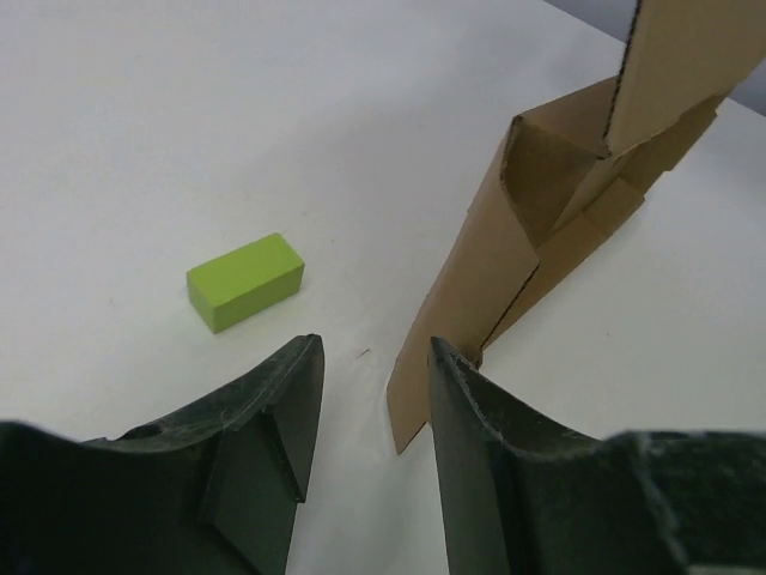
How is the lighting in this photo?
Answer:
The lighting is rather dim and greyish, but the objects are still easy to see.
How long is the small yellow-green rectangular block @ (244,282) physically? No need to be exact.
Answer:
5 centimetres
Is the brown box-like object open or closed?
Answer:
It is open, with its flaps spread out.
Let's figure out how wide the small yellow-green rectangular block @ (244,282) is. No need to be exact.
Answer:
3 centimetres
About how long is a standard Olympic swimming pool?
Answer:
50 metres
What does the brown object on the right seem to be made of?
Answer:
It seems to be made of thin brown cardboard.
